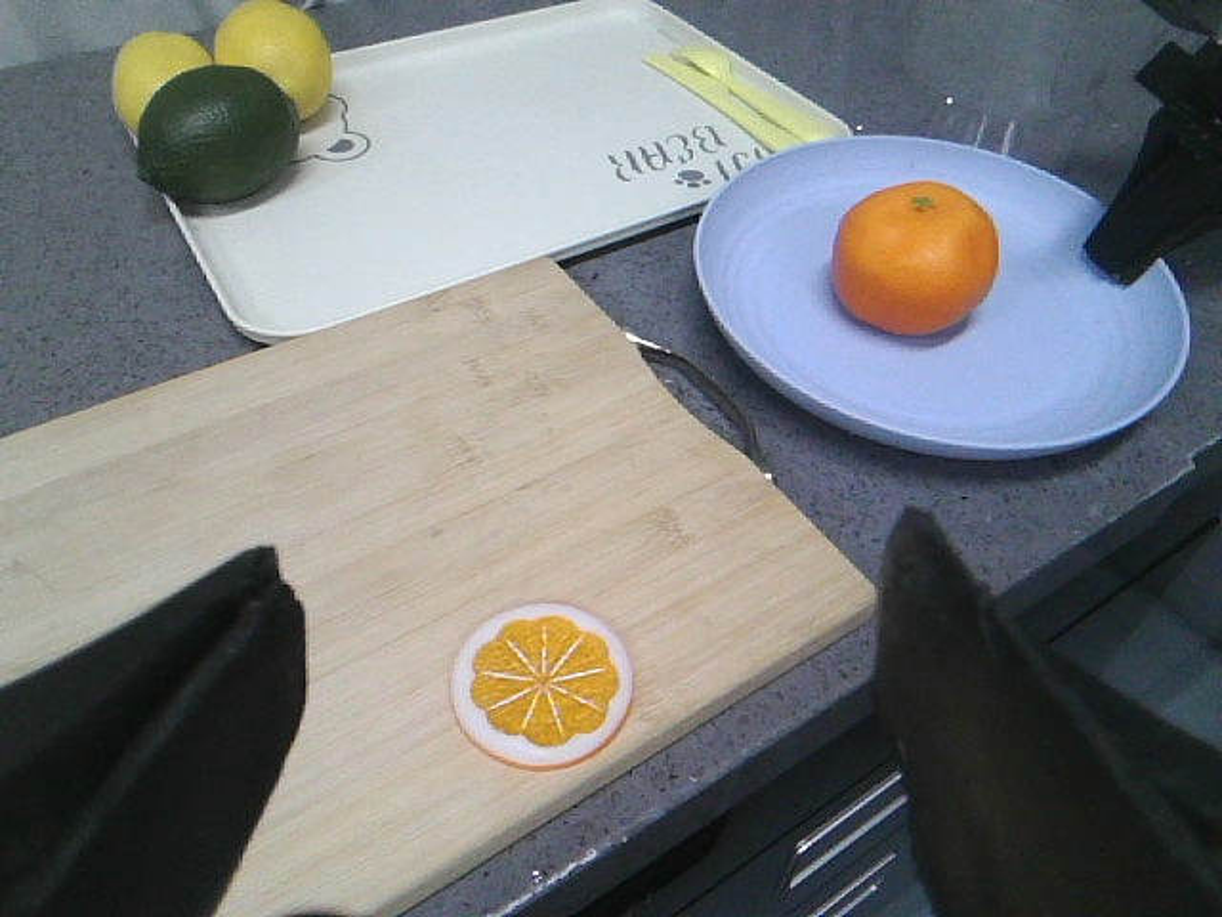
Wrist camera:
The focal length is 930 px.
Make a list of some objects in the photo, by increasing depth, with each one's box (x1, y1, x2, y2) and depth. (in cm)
orange slice coaster: [451, 604, 632, 770]; 30.1 cm
wooden cutting board: [0, 262, 873, 917]; 36.5 cm
orange fruit: [832, 181, 1001, 336]; 42.2 cm
light blue plate: [695, 138, 1190, 460]; 44.8 cm
green avocado: [137, 65, 300, 204]; 47.1 cm
yellow lemon: [111, 31, 212, 134]; 51.3 cm
yellow lemon: [214, 0, 332, 120]; 53.0 cm
white tray: [170, 0, 766, 342]; 55.3 cm
yellow plastic knife: [645, 53, 802, 153]; 57.7 cm

